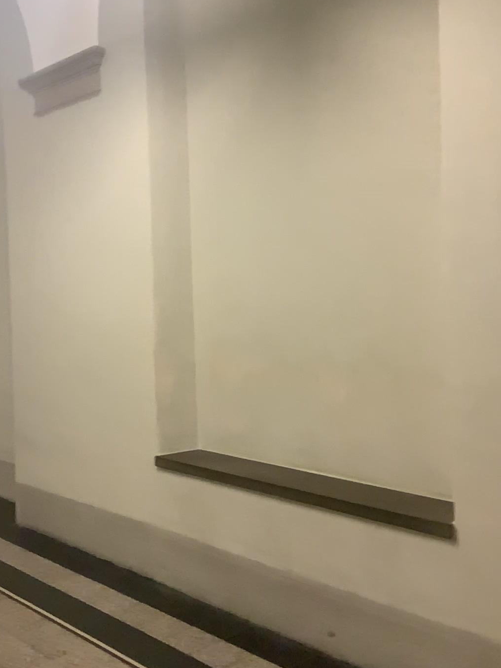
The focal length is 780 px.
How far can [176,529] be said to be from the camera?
429 centimetres

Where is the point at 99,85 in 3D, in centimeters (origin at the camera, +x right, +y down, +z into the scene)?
(-89, -147, 452)

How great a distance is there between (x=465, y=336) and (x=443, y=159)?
67cm

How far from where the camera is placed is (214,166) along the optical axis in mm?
4253

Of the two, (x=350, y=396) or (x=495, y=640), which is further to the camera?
(x=350, y=396)

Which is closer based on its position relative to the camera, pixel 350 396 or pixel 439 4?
pixel 439 4

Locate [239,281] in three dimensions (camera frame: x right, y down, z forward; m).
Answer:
(-0.06, -0.28, 4.17)

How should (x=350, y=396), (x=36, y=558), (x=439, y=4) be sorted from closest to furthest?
1. (x=439, y=4)
2. (x=350, y=396)
3. (x=36, y=558)

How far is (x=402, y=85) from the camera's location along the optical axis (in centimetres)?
334

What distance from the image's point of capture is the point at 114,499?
4.69 metres

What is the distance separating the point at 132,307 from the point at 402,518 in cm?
193

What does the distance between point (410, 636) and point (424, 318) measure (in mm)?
1270

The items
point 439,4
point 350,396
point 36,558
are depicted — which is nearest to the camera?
point 439,4

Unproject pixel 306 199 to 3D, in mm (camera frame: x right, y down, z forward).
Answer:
(272, -650, 3786)

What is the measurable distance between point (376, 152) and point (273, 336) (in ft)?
3.55

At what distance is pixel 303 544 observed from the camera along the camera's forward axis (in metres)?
3.61

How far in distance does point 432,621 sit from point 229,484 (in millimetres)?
1184

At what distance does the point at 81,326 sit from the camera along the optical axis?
15.9ft

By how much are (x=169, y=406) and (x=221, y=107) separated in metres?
1.69

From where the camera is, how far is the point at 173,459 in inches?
168

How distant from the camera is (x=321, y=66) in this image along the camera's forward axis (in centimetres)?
366

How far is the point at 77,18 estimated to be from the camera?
15.4ft
